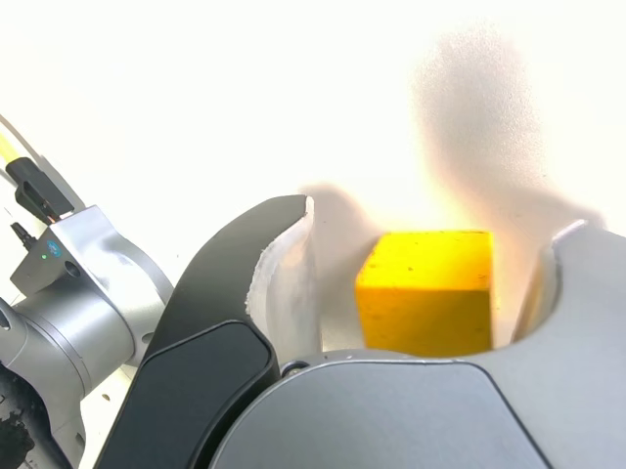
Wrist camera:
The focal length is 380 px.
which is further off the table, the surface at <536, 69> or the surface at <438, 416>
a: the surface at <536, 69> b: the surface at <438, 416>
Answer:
b: the surface at <438, 416>
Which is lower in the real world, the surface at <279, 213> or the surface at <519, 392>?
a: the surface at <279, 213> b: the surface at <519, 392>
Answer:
a: the surface at <279, 213>
